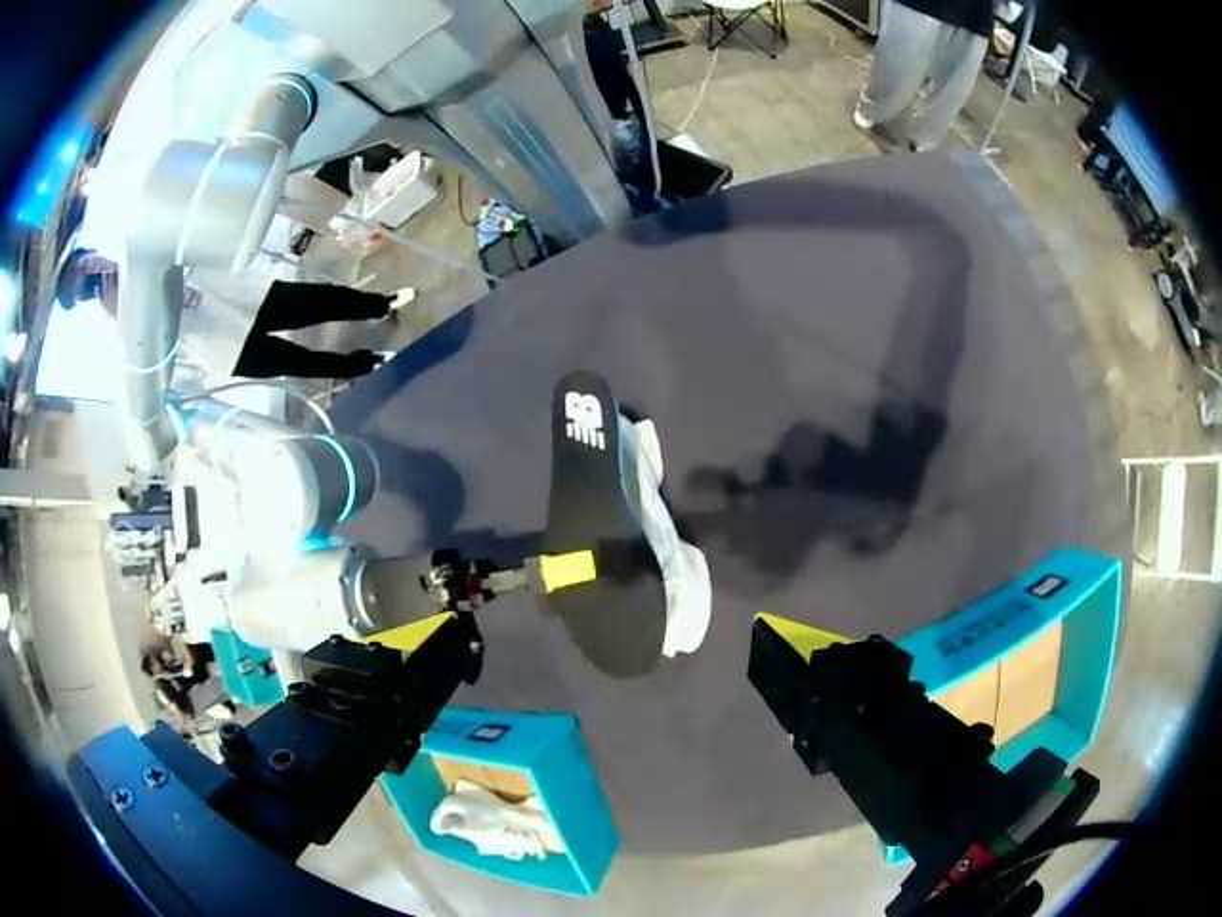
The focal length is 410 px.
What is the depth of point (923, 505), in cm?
37.2
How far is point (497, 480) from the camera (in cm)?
55.8
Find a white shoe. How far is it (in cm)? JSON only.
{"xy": [684, 568], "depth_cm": 41.4}
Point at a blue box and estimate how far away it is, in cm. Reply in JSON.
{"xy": [541, 746], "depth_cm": 42.1}
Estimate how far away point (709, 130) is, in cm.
120.9
